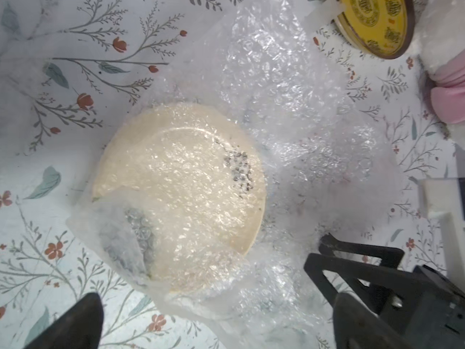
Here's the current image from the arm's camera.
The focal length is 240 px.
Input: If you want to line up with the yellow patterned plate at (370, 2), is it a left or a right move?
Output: right
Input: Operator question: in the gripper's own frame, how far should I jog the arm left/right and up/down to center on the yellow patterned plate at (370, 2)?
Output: right: 19.4 centimetres, up: 12.6 centimetres
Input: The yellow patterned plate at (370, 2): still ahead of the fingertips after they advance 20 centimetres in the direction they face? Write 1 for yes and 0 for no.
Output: 1
